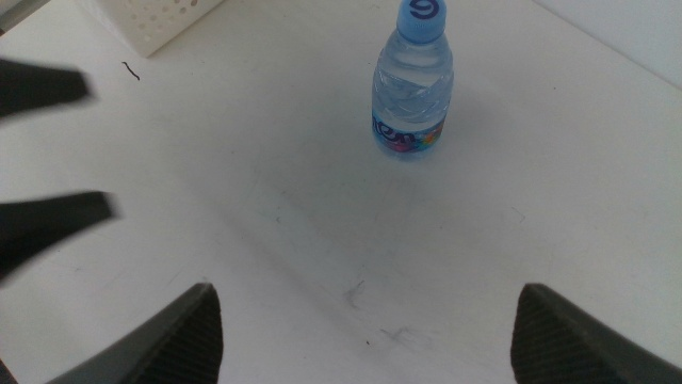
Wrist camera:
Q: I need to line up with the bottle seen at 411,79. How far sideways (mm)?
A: 42 to the right
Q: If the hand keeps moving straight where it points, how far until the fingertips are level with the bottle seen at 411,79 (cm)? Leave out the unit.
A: 24.4
